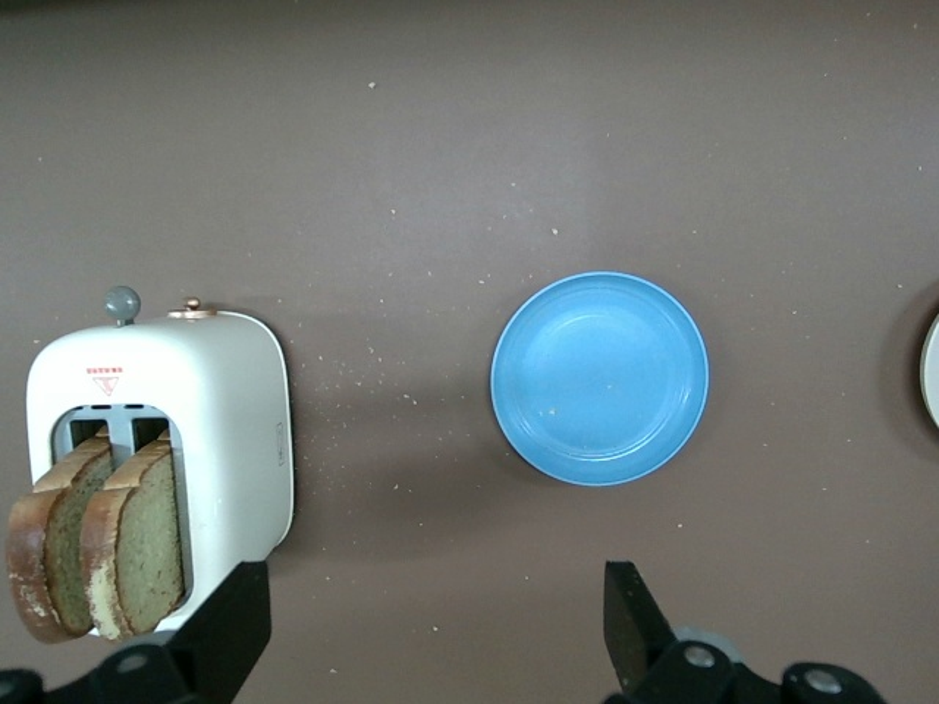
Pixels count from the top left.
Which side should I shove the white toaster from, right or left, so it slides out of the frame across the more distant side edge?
left
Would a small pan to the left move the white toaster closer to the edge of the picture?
no
